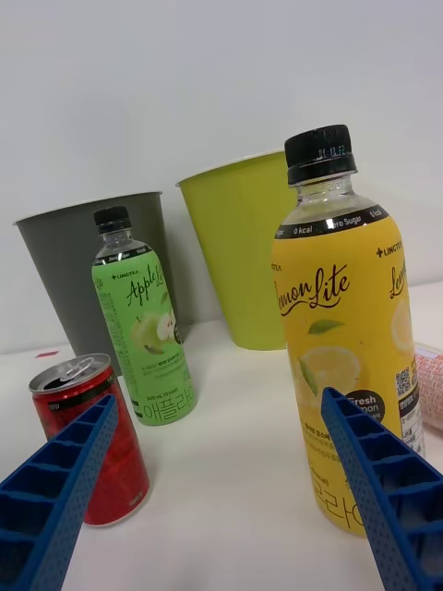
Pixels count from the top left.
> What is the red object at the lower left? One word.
Can
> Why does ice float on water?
Ice floats because it is less dense than liquid water.
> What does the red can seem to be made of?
The red can seems to be made of metal.
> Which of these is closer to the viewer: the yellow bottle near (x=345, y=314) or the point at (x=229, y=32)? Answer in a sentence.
The yellow bottle near (x=345, y=314) is nearer the lens.
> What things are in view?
In view are a yellow bottle, a green bottle, a red can, a dark grey bin-like container, a yellow-green one, a pinkish patterned object at the right edge, and two blue gripper fingers.
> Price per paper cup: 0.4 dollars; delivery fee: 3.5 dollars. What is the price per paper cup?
The price per paper cup is 0.4 dollars.
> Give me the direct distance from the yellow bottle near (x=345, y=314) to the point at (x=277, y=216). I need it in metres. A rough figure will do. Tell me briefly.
Approximately 0.26 metres.
